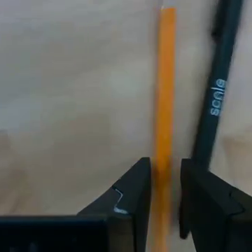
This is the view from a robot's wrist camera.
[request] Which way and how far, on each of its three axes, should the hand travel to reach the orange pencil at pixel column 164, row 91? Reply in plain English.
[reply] Your fingertips get to the orange pencil at pixel column 164, row 91 if you move the hand 1mm left, 35mm up and 11mm forward.
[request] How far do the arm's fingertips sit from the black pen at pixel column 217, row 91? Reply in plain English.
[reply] The straight-line distance between the gripper tips and the black pen at pixel column 217, row 91 is 45mm.
